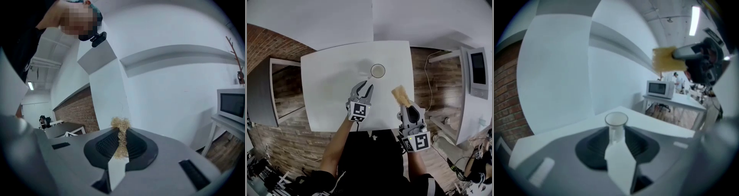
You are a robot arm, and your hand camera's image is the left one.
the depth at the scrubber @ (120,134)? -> The depth is 97 millimetres.
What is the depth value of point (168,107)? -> Somewhere near 489 millimetres.
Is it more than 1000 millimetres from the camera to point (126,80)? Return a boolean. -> False
